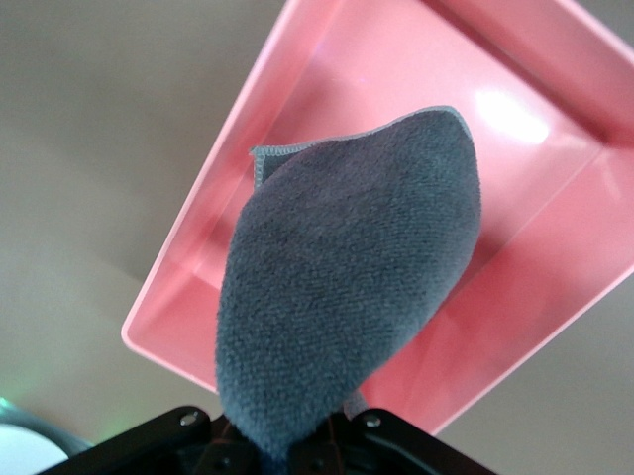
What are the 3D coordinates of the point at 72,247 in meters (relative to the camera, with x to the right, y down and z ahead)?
(-0.242, 0.009, 0.372)

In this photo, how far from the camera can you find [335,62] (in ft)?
0.936

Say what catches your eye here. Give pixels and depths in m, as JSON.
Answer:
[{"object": "cloth", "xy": [347, 287], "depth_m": 0.119}]

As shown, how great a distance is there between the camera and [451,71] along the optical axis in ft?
0.924

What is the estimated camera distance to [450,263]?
5.18 inches

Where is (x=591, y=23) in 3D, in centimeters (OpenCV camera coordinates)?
(12.2, -9.7, 17.0)

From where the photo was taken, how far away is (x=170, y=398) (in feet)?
1.468

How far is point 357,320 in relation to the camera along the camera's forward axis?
0.113 m

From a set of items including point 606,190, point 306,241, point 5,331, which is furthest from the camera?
point 5,331

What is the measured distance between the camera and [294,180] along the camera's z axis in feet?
0.503

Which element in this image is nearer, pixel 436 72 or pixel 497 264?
pixel 436 72

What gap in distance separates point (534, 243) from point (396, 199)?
0.216 metres

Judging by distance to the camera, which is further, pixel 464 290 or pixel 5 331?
pixel 5 331

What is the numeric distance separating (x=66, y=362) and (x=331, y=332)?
45.3cm

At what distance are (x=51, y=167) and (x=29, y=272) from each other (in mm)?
123

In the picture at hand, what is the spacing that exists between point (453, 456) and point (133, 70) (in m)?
0.332

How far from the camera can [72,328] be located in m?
0.415

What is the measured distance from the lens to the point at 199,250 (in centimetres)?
35.1
